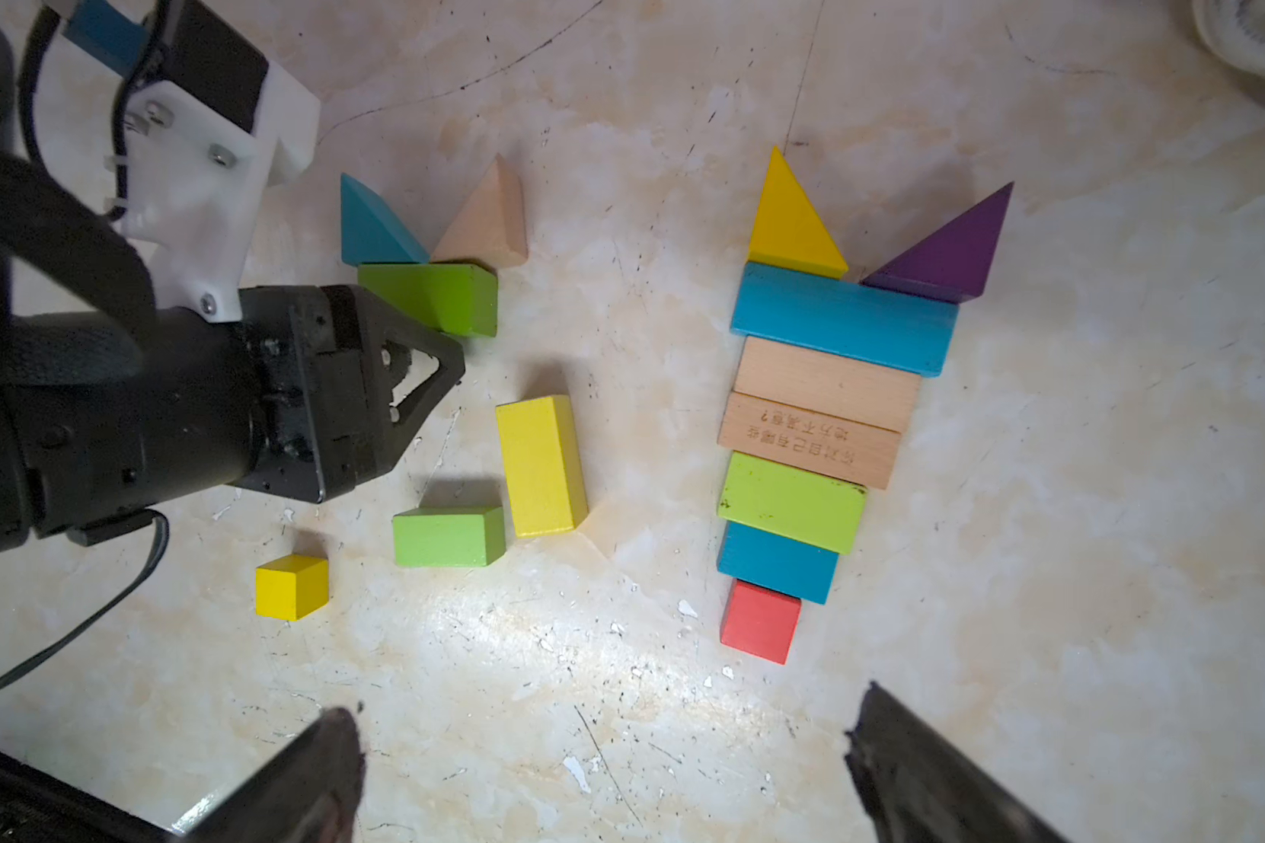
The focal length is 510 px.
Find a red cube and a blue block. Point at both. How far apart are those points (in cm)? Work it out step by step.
Red cube: at (760, 620), depth ≈ 23.9 cm
Blue block: at (872, 325), depth ≈ 22.2 cm
Gap across the image ≈ 13.2 cm
Depth gap = 23.9 − 22.2 = 1.7 cm
Total distance = √(gap across the image² + depth gap²) = √(13.2² + 1.7²) = 13.3 cm
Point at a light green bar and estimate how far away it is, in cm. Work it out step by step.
Pixel: (781, 499)
Opposite edges: (725, 481), (858, 522)
Size in pixels = √((858 − 725)² + (522 − 481)²) = 139 px
True size ≈ 6.1 cm
Distance from the camera = focal length × true size ÷ size in pixels = 510 × 6.1 ÷ 139 = 22.4 cm
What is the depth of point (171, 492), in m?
0.156
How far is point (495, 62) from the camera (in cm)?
26.1
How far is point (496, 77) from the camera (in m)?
0.262
